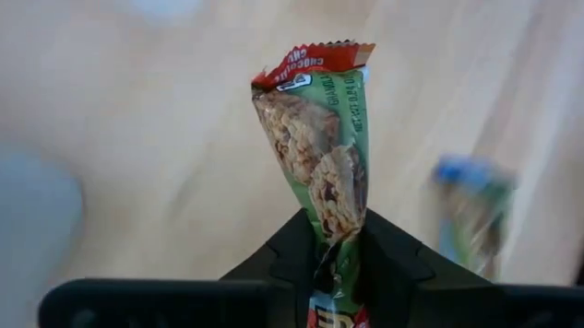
Verify: the red-green granola bar at <315, 136> has smaller depth from the camera than the spot at pixel <30, 137>.
Yes.
Estimate how far from the lens the spot at pixel <170, 55> is. Give it in mm. Just the number.
159
Work out how far the spot at pixel <549, 164> is from the camera's viewpoint. Give it in mm. Just the number.
187
The spot at pixel <274, 210> — depth? Give it in mm. Just the number.
160
Find the distance between the spot at pixel <160, 239> and the camera. Give it in mm. Just the number.
151
